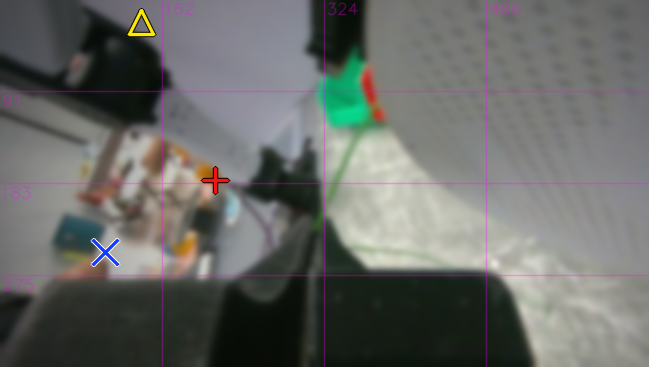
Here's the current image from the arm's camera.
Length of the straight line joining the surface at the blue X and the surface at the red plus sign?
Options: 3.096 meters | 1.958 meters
1.958 meters

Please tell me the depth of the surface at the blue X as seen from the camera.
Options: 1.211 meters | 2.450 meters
2.450 meters

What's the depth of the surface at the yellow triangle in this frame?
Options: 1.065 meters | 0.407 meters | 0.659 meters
0.659 meters

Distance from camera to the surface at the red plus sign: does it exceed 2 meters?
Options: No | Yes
No

